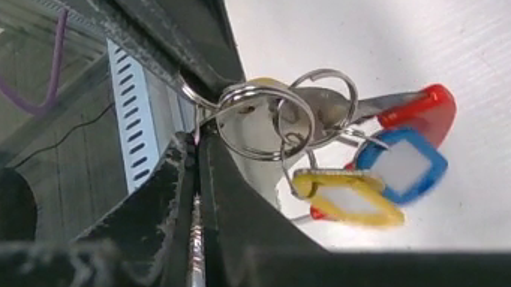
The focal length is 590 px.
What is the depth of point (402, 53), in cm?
35.4
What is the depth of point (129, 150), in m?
0.48
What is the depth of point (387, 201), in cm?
16.5
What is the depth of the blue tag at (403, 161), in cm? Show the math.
Real span ≈ 1.7 cm
Edges: (384, 181), (426, 139)
Span in the image = √((426 - 384)² + (181 - 139)²) = 59 px
Depth = focal length × real span / span in the image = 590 × 1.7 / 59 = 17.0 cm
